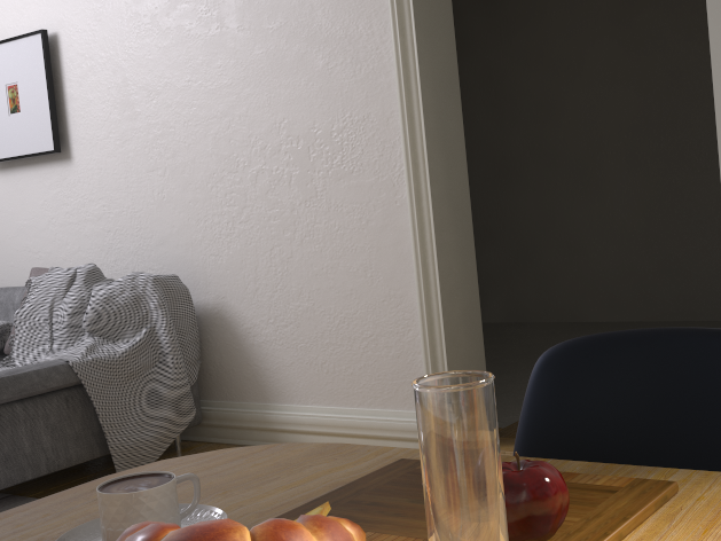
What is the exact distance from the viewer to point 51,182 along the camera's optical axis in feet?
16.3

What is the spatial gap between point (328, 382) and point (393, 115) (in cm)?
110

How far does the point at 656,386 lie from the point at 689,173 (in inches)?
221

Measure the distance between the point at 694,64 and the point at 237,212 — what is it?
3.53 metres

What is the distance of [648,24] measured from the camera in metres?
6.50

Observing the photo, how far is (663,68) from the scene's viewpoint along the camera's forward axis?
6.47 meters

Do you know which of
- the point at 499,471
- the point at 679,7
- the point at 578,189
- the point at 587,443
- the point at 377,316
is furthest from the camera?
the point at 578,189

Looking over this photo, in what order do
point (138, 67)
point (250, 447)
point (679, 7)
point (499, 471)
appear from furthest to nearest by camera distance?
point (679, 7)
point (138, 67)
point (250, 447)
point (499, 471)

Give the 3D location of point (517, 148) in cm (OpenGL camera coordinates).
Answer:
(112, 87, -718)

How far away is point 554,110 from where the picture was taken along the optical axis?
6.98 m

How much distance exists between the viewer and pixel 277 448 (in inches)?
41.5

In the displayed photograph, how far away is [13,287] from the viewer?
4.81 metres

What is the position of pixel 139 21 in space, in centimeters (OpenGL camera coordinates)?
(-97, 109, -448)

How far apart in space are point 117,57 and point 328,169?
4.24ft

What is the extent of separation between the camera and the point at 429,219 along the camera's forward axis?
367 cm

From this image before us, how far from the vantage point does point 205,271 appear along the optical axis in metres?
4.41

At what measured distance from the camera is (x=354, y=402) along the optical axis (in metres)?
3.99

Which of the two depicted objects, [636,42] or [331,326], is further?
[636,42]

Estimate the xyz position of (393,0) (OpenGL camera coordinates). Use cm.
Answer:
(12, 97, -363)

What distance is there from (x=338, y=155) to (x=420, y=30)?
58 centimetres

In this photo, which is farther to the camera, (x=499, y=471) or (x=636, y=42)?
(x=636, y=42)

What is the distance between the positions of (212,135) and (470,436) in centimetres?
386

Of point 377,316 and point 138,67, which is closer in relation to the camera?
point 377,316
